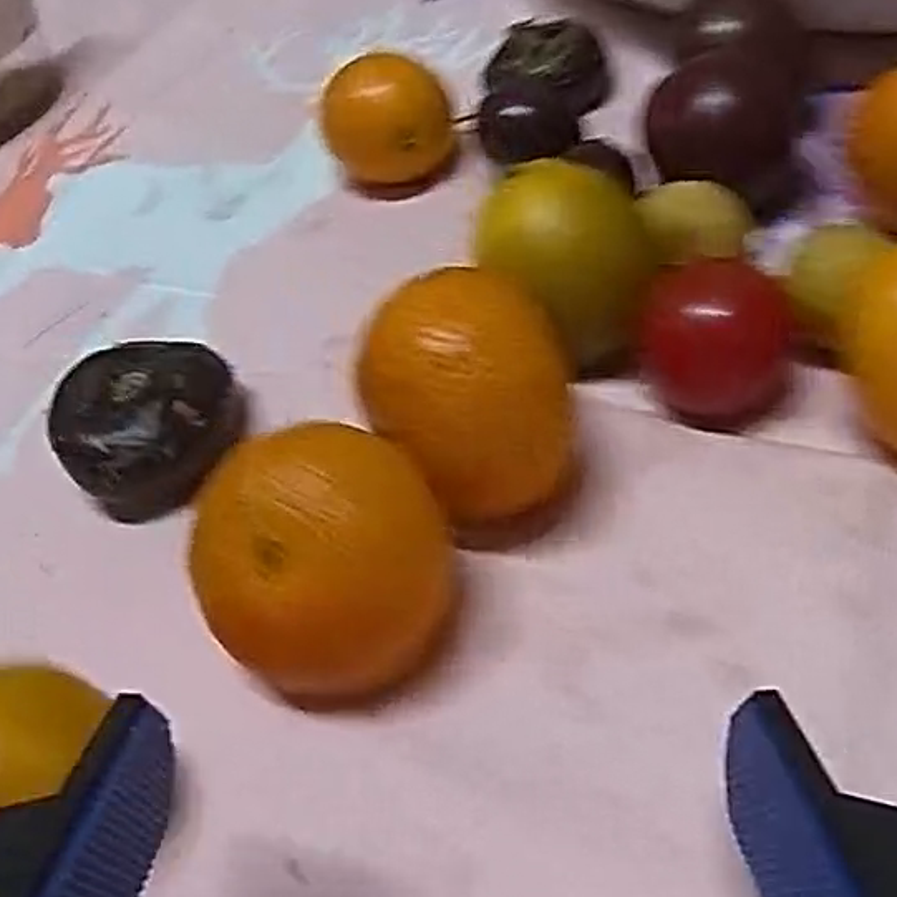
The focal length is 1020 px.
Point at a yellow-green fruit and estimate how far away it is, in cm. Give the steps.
Pixel: (559, 242)
Opposite edges: (505, 176), (638, 316)
Size in pixels = √((638 - 505)² + (316 - 176)²) = 193 px
Actual size ≈ 3.8 cm
Depth = focal length × actual size / size in pixels = 1020 × 3.8 / 193 = 20.1 cm
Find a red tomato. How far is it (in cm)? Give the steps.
Pixel: (717, 337)
Opposite edges: (719, 256), (719, 430)
Size in pixels = 430 - 256 = 174 px
Actual size ≈ 3.2 cm
Depth = focal length × actual size / size in pixels = 1020 × 3.2 / 174 = 18.8 cm
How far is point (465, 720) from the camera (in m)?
0.16
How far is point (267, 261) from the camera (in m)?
0.26
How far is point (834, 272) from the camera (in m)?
0.18
